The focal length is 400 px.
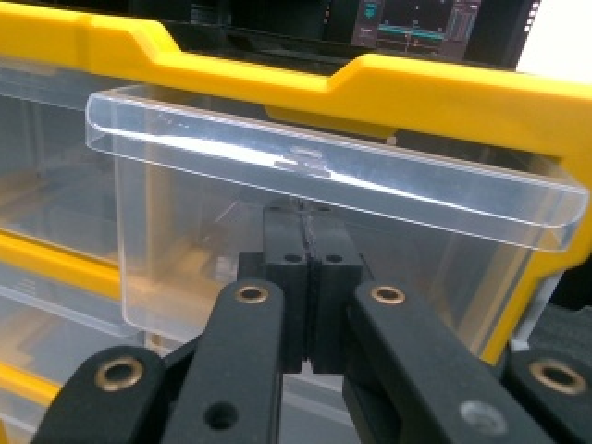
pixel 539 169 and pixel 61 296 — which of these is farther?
pixel 61 296

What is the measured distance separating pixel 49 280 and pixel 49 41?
107 mm

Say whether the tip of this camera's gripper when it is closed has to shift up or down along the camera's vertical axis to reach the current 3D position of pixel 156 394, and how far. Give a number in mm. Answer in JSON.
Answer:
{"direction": "down", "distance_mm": 18}

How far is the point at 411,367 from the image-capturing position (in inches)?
2.27

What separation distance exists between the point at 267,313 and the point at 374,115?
0.07m

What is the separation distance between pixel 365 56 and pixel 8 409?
0.885 feet

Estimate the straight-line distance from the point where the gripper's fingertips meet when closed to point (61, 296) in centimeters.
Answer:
12.9

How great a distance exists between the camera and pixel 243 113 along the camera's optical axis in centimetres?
12.4

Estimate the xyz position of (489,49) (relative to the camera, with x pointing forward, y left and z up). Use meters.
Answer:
(1.327, -0.613, 0.552)

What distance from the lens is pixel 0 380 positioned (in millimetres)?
221

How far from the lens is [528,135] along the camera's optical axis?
104 mm

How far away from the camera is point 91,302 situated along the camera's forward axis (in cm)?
17.6

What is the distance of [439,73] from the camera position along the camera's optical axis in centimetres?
10.3

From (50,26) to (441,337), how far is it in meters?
0.14

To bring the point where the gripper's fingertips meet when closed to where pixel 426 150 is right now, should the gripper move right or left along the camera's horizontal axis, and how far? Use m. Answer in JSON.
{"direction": "right", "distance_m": 0.037}

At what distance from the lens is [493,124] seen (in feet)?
0.34

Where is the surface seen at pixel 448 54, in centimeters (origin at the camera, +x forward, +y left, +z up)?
(135.6, -49.8, 55.0)

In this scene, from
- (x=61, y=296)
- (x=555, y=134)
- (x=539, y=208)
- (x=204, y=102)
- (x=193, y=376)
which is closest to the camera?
(x=193, y=376)

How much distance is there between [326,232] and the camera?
0.315 ft

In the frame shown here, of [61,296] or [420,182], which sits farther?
[61,296]

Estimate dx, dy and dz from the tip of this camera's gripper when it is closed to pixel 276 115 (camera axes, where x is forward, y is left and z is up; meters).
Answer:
(0.007, 0.006, 0.038)

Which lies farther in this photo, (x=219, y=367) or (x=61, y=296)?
(x=61, y=296)

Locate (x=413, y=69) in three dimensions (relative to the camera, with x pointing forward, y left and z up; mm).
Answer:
(104, -29, 39)

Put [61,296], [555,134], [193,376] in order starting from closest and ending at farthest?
1. [193,376]
2. [555,134]
3. [61,296]

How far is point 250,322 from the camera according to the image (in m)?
0.07

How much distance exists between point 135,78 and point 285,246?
0.08 meters

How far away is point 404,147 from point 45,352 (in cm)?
21.3
